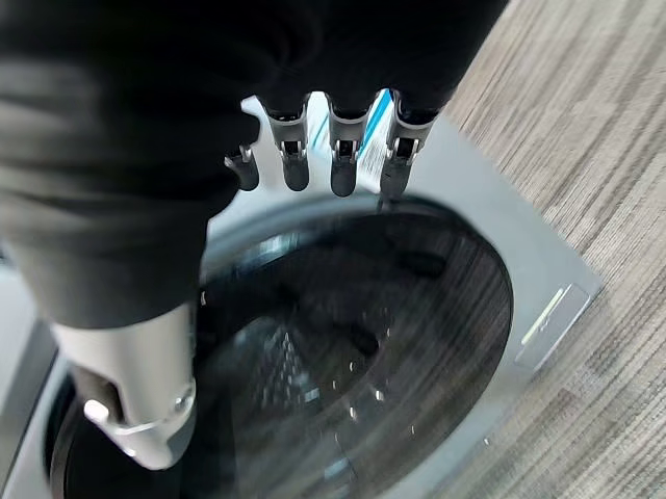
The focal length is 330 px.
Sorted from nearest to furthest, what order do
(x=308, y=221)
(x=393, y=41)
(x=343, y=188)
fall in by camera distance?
(x=393, y=41)
(x=343, y=188)
(x=308, y=221)

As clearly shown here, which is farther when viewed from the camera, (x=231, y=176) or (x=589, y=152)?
(x=589, y=152)

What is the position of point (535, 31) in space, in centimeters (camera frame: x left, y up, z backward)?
(-51.7, 55.3, -77.5)

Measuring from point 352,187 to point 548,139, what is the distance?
2.351ft

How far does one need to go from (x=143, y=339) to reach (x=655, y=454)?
25.65 inches

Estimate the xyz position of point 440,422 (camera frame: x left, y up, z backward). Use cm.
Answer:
(-16.0, -20.4, -42.5)

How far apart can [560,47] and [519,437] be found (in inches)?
31.87

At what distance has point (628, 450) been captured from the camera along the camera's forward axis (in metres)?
0.448

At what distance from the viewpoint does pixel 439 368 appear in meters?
0.375

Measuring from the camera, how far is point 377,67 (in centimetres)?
6.7

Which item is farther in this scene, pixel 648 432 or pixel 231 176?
pixel 648 432

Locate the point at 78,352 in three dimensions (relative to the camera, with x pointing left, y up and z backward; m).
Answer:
(0.049, -0.018, -0.067)

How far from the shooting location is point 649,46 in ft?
1.911

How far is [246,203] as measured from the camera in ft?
0.671

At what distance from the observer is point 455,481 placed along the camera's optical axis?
59.7 centimetres

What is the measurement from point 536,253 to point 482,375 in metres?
0.162

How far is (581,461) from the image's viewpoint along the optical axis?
0.482 meters

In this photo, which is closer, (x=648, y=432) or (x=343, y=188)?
(x=343, y=188)

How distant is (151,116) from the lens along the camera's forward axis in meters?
0.049

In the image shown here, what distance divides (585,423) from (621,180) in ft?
1.326

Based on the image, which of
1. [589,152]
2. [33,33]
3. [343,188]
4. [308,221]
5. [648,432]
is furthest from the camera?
[589,152]

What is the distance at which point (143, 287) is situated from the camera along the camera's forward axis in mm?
63

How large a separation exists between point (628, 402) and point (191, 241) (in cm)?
64.7
